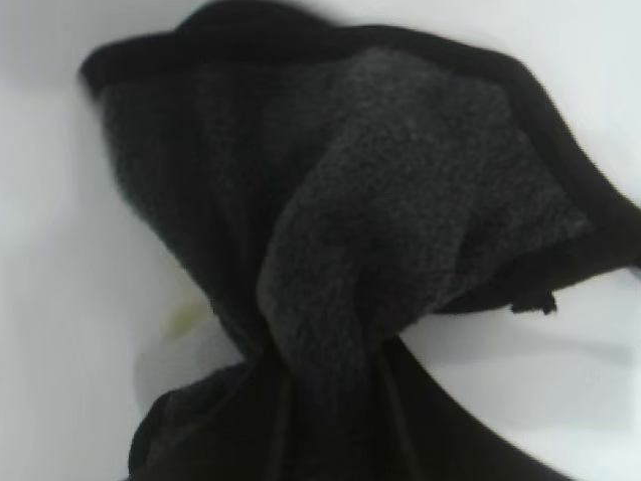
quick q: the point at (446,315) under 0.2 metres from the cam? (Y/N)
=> Y.
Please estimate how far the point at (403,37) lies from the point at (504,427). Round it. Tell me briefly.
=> I get 0.10 metres.
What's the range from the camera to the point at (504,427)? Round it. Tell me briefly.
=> The point at (504,427) sits about 0.13 metres away.
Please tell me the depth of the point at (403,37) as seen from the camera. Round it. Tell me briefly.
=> It's roughly 0.13 metres from the lens.
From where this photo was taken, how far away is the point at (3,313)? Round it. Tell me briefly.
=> Depth: 0.17 metres.
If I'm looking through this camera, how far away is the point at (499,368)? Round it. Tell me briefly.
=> I'd estimate 0.13 metres.
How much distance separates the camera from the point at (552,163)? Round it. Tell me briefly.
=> Its depth is about 0.13 metres.
